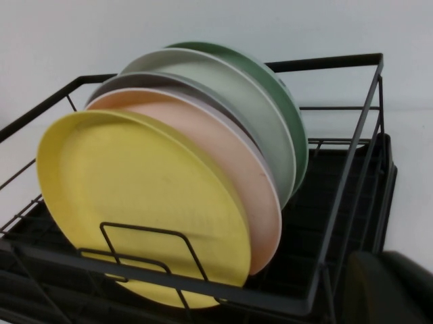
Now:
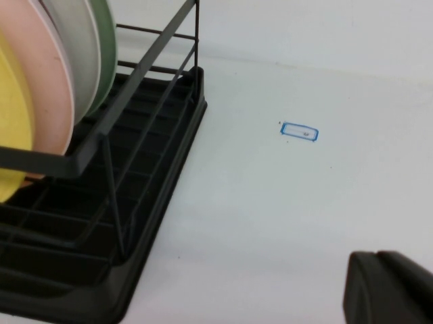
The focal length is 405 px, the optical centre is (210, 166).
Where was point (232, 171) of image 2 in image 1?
out of view
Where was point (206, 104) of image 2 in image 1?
[395, 168]
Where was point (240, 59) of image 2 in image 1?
[428, 111]
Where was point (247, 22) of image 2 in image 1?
[432, 73]
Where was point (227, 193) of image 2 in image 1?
out of view
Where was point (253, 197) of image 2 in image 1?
out of view
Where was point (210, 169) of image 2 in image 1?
[413, 250]
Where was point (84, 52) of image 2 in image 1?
[280, 156]
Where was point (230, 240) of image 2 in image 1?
out of view
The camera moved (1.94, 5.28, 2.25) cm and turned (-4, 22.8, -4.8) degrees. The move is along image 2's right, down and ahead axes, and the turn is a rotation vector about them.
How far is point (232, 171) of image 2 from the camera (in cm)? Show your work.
Same point in image 1: out of view, so can't triangulate
Depth by eye: about 38.8 cm
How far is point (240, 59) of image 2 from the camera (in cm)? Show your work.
Same point in image 1: (428, 111)
Lens distortion: small
With the camera's turn undone = (428, 111) rotated by (4, -22.8, 4.8) degrees = (255, 100)
Parallax in y = 100 - 59 = 41 px
Pixels from centre = 100 - 166 = -66 px
Depth = (focal length * move down - pixels from centre * move ahead) / parallax = (405 * 5.28 - (-66) * 2.25) / 41 = (2138.4 - (-148.5)) / 41 = 2286.9 / 41 = 55.8 cm
